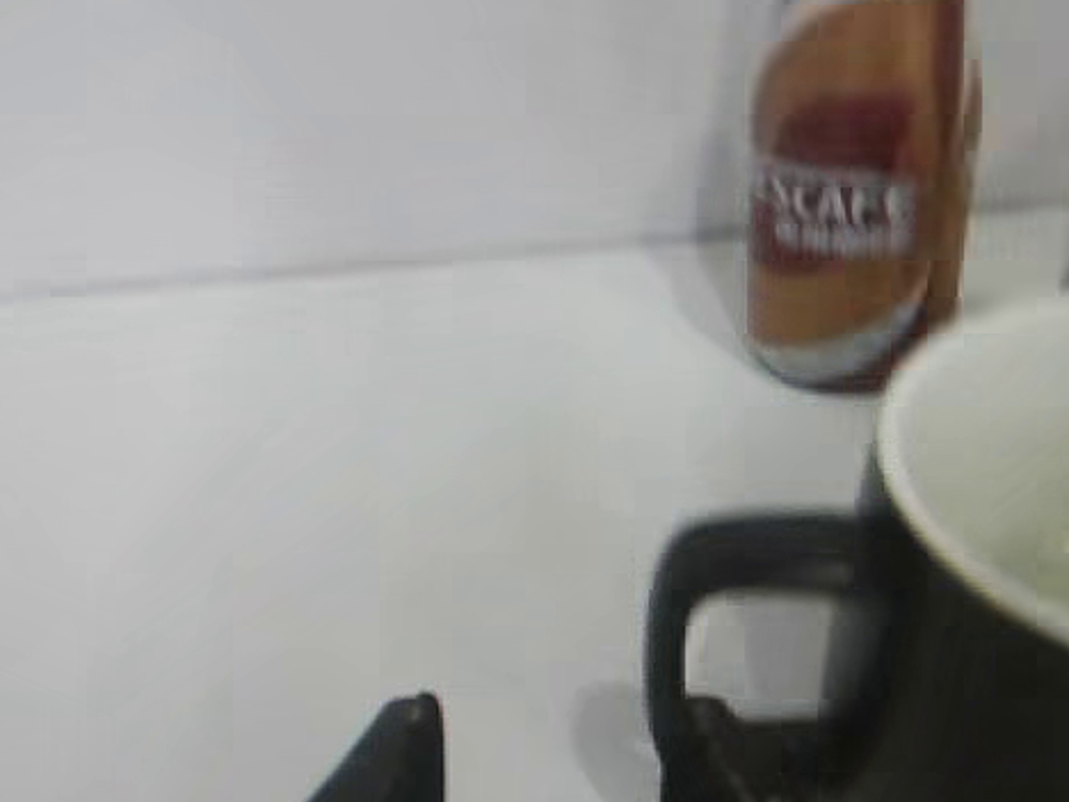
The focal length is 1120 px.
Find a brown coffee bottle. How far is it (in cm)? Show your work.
Pixel: (869, 103)
Edges: (757, 176), (972, 181)
Apparent size = sqrt((972 - 757)^2 + (181 - 176)^2) = 215 px
Real size ≈ 5.3 cm
Distance from the camera = focal length * real size / apparent size = 1120 * 5.3 / 215 = 27.6 cm
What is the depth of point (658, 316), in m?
0.35
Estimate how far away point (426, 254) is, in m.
0.39
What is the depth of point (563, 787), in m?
0.22
